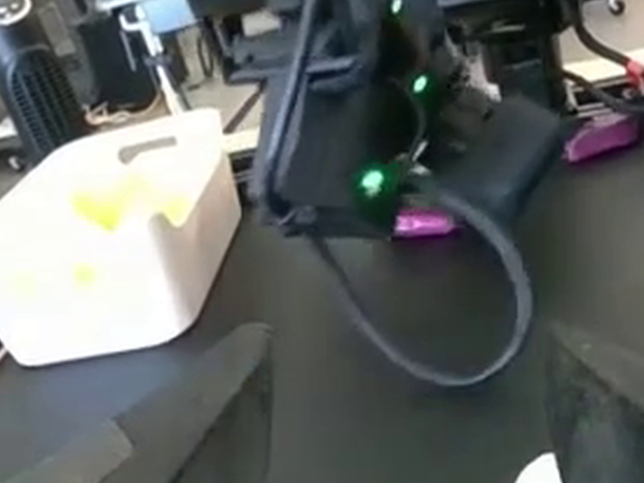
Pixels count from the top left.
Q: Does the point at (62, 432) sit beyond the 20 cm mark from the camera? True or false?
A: true
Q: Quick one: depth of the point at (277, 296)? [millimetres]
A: 465
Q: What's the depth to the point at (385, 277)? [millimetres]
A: 447
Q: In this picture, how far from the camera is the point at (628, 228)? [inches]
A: 16.5
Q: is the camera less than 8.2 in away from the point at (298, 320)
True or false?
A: false
